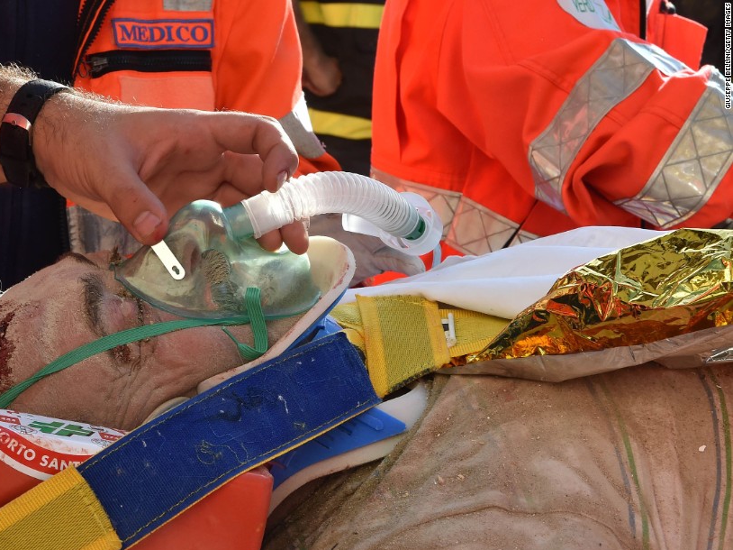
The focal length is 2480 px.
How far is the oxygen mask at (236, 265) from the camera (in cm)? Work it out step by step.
Edge pixels: (123, 285), (434, 211)
Real size: about 23.4 cm
Size in the image = sqrt((434 - 123)^2 + (285 - 211)^2) = 320 px
Depth = focal length * real size / size in the image = 2480 * 23.4 / 320 = 181.3 cm
